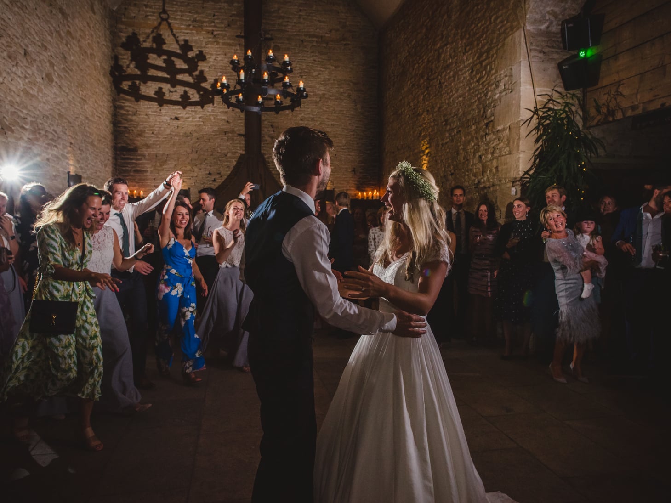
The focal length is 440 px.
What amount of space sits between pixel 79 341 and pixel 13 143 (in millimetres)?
4260

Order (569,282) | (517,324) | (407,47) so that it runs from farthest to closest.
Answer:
(407,47)
(517,324)
(569,282)

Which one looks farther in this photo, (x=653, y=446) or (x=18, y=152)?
(x=18, y=152)

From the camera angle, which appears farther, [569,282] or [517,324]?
[517,324]

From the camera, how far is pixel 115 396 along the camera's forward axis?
3.04 m

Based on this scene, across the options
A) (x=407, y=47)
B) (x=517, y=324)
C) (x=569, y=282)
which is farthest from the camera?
(x=407, y=47)

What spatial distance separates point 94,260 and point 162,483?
151 cm

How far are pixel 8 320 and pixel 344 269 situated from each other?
352cm

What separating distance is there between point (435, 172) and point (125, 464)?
6.97 meters

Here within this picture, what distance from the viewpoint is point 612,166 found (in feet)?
19.9

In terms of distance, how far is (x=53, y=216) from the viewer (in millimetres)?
2625

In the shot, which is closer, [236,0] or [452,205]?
[452,205]

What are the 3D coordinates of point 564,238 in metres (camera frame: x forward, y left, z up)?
(3.95, -2.07, 0.12)

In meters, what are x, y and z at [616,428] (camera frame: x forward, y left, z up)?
(2.96, -1.90, -1.20)

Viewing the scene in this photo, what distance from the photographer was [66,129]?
7495 millimetres

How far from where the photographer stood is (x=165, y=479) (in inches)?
91.9

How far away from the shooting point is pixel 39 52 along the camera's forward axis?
6.38 meters

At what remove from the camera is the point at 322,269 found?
62.8 inches

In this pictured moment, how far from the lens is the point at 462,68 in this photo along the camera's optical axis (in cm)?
700

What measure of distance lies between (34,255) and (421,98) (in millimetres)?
7111

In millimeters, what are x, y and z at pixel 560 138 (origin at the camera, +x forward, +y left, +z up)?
(4916, -2526, 1267)

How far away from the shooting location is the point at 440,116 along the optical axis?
7.83m

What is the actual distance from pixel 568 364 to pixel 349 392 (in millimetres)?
3506
